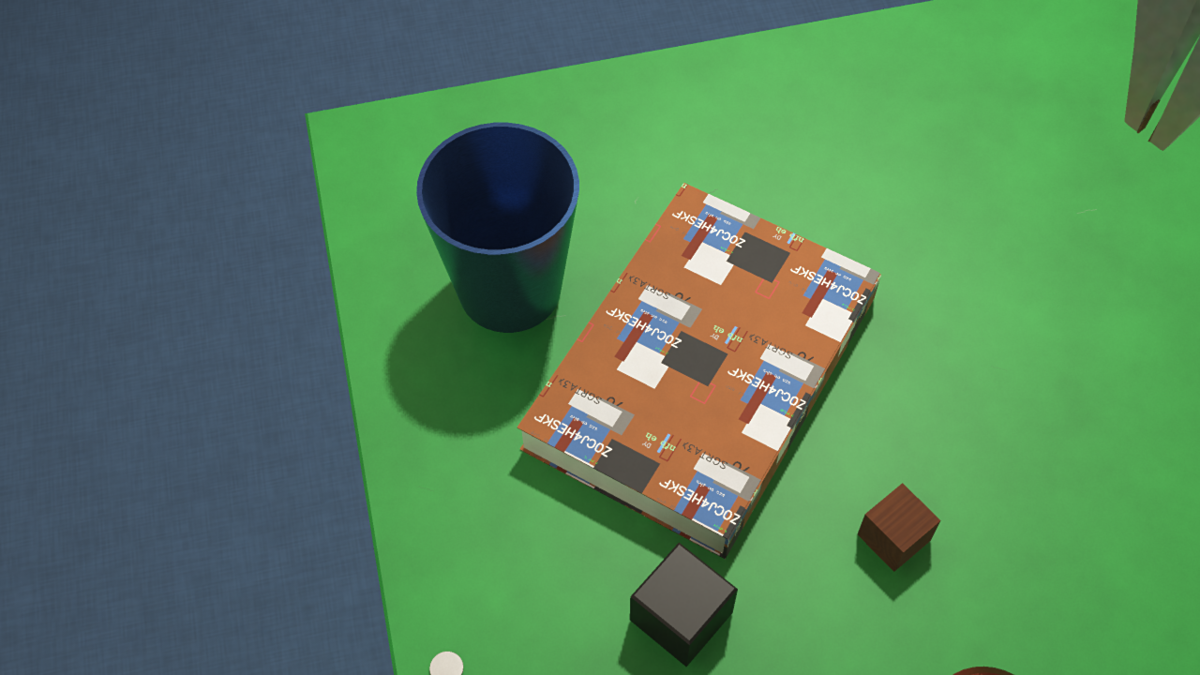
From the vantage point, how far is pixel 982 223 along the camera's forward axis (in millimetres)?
905

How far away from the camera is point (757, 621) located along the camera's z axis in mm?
775

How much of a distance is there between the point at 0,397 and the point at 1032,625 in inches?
51.24

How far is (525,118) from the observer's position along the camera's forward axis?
95.0 cm

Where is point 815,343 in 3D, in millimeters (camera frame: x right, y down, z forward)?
(125, 4, 828)

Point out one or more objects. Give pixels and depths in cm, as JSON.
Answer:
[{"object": "book", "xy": [699, 367], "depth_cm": 82.1}, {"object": "block", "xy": [682, 604], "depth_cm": 73.9}]

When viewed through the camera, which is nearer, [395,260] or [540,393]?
[540,393]

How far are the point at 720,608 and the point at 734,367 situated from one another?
0.487 feet

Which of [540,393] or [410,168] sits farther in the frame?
[410,168]

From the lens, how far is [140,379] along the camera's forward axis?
1.684m

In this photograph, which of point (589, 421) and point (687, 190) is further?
point (687, 190)

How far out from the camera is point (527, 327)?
866mm

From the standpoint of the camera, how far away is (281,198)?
1.814 metres

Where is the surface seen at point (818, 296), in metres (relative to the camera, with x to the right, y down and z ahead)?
(0.129, -0.024, 0.845)

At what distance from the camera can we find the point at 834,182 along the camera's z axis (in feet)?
3.025

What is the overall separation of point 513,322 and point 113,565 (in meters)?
0.898

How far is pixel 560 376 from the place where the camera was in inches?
32.24

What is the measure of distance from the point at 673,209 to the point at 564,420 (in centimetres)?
15.8
